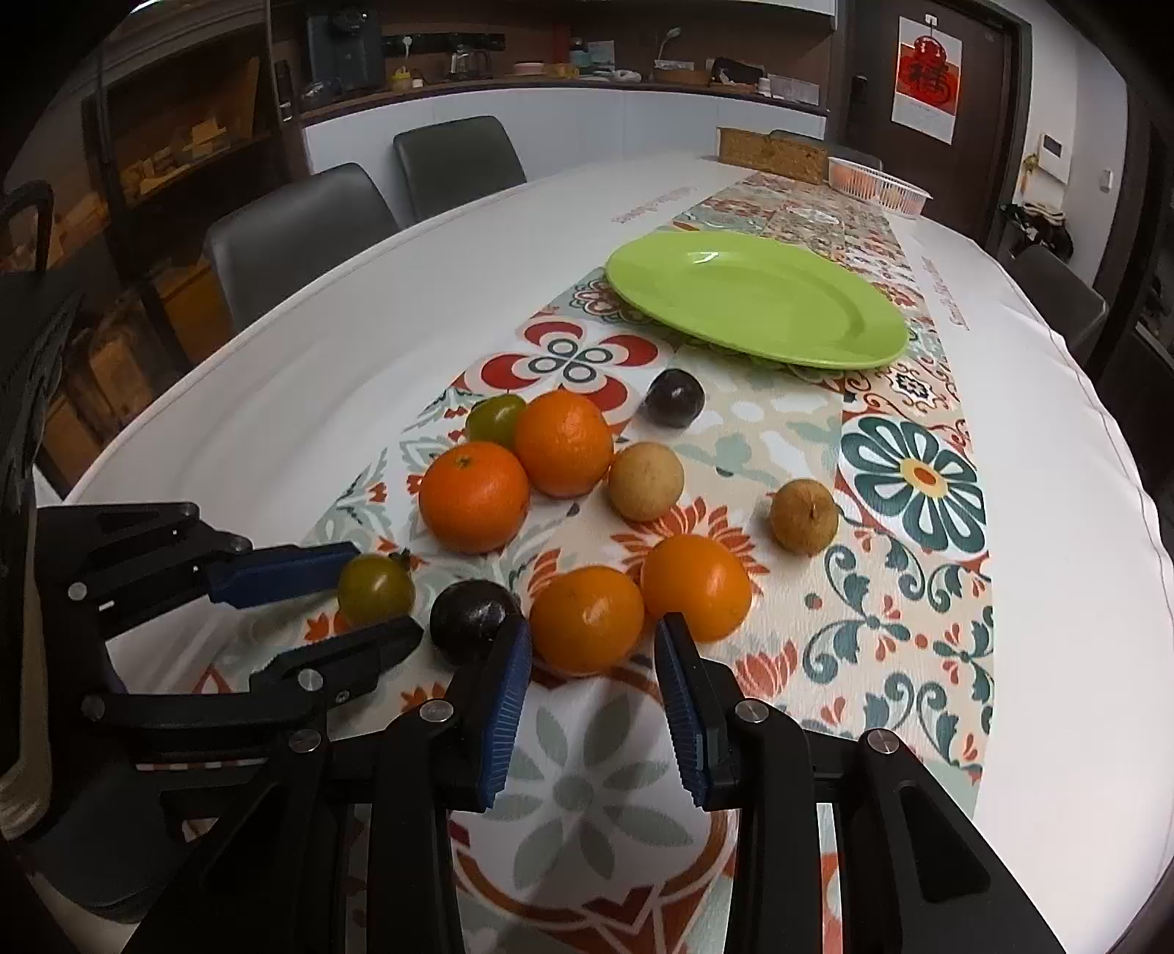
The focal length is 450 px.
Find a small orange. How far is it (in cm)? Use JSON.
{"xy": [475, 492], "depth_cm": 14.5}
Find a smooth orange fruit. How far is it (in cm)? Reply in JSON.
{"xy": [588, 617], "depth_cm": 12.0}
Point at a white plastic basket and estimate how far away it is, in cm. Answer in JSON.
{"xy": [853, 180], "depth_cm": 67.1}
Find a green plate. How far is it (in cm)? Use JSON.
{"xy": [743, 293], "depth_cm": 29.0}
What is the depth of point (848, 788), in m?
0.062
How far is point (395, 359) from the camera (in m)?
0.252
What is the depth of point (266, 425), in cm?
22.0
